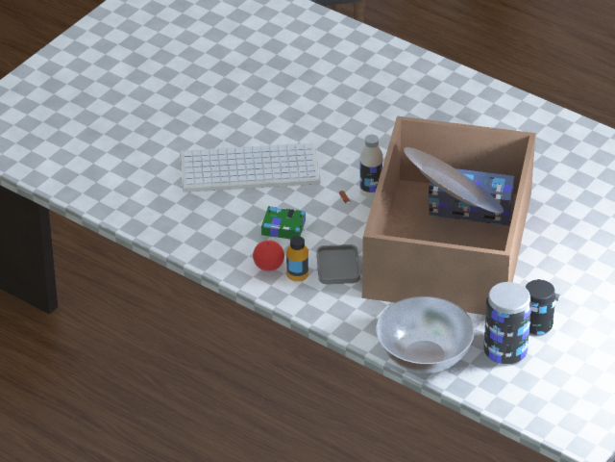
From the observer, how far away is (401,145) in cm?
533.4

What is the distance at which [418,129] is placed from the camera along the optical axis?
17.373ft

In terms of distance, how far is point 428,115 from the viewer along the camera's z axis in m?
5.570

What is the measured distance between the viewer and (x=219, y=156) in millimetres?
5437

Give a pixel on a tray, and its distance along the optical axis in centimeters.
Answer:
(338, 264), 518.9 centimeters

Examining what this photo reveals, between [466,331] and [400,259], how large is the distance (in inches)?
7.97

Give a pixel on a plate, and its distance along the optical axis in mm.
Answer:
[453, 181], 5172 mm

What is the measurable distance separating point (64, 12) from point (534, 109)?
2.280m

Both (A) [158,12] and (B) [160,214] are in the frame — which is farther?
(A) [158,12]

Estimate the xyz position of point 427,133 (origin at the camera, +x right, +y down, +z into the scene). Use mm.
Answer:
(257, -209, 5297)

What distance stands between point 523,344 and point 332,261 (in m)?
0.485

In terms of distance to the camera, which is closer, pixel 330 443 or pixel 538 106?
pixel 538 106

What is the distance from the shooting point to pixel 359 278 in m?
5.155

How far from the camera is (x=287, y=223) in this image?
525.0 centimetres

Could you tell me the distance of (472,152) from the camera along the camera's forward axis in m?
5.307

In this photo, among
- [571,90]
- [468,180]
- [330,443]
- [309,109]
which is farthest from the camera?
[571,90]

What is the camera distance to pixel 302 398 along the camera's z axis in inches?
244.56

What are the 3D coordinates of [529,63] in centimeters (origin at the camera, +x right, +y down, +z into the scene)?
(65.4, -49.3, 725.9)

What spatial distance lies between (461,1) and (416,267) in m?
2.594
